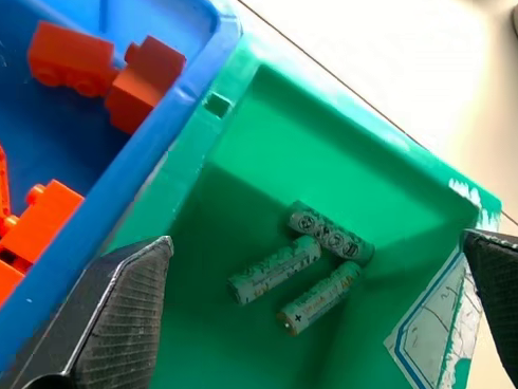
Operator: How far does the small silver battery at (x=303, y=311) lie from the point of view of this shot? Report lengths in cm.
Robot: 20.4 cm
Operator: Jaw opening for the small silver battery at (x=303, y=311)? Report lengths in cm.
Robot: 1.3 cm
